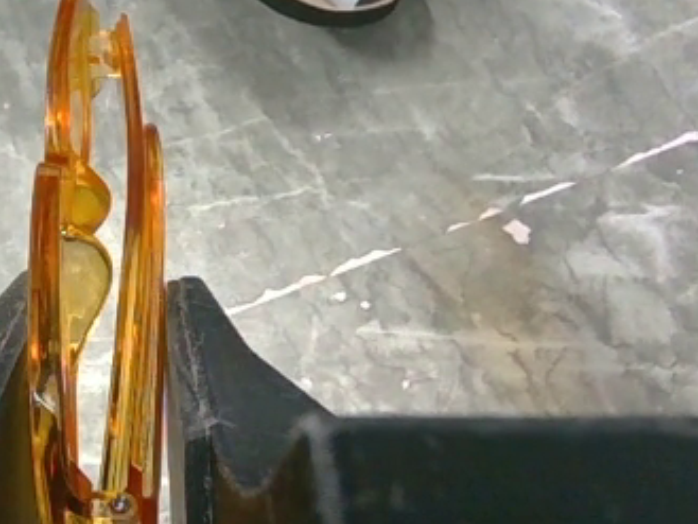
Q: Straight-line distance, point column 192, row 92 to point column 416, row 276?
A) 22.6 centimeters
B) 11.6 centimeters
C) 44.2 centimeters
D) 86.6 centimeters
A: B)
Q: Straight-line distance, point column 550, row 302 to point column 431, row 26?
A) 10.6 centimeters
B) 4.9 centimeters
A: A)
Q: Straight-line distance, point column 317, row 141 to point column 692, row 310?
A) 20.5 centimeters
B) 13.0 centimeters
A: B)
